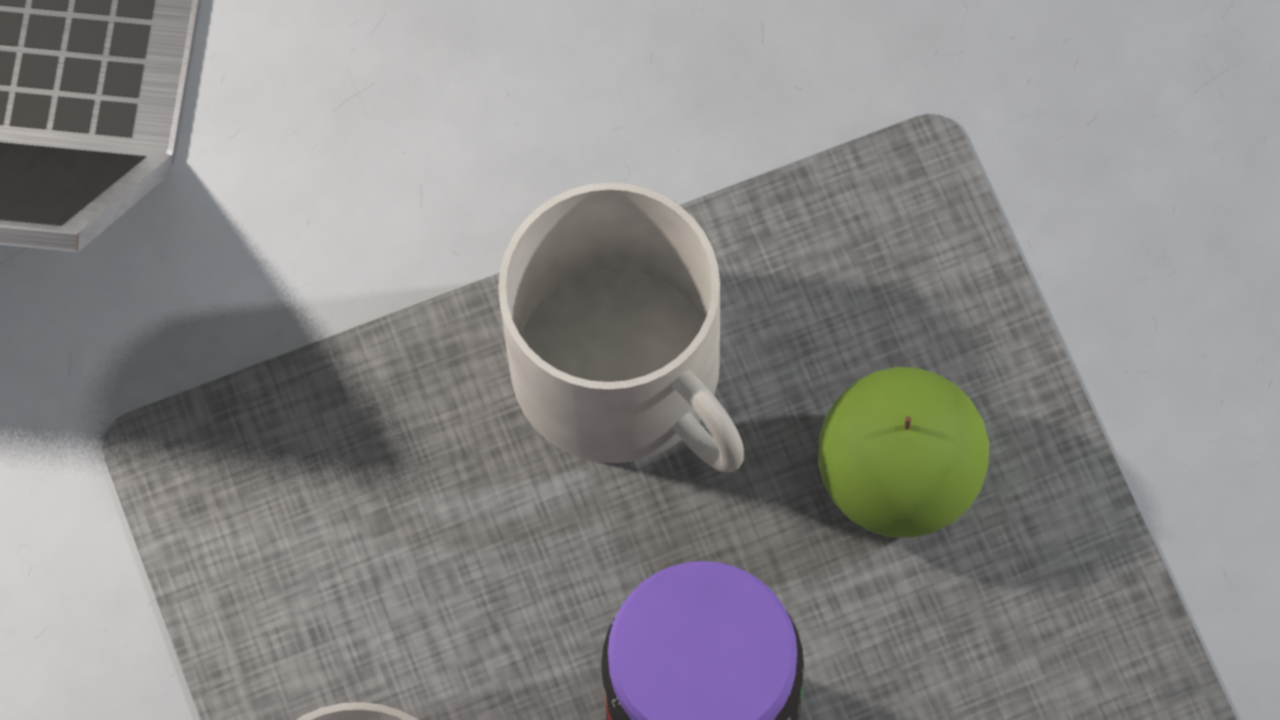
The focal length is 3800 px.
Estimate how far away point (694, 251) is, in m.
1.572
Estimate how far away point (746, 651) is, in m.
1.450
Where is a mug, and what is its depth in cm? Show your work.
Pixel: (615, 321)
Opposite edges: (507, 349), (719, 319)
Apparent size = sqrt((719 - 507)^2 + (349 - 319)^2) = 214 px
Real size ≈ 8.7 cm
Depth = focal length * real size / apparent size = 3800 * 8.7 / 214 = 154.5 cm
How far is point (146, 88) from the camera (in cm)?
166.8
